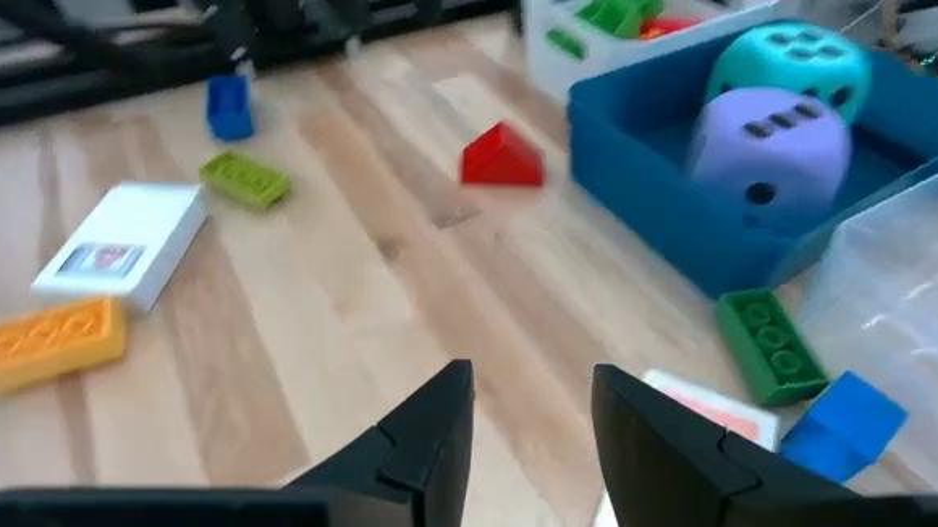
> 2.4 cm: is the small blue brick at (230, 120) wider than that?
Yes
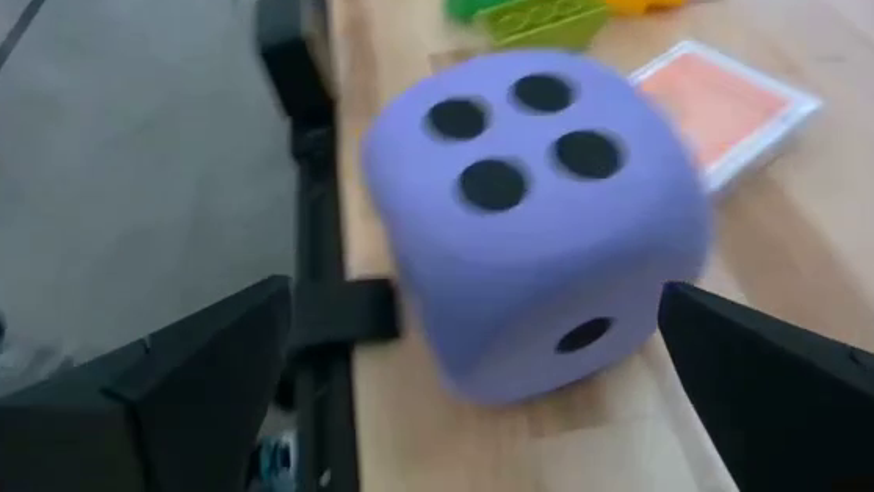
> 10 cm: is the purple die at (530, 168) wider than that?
No
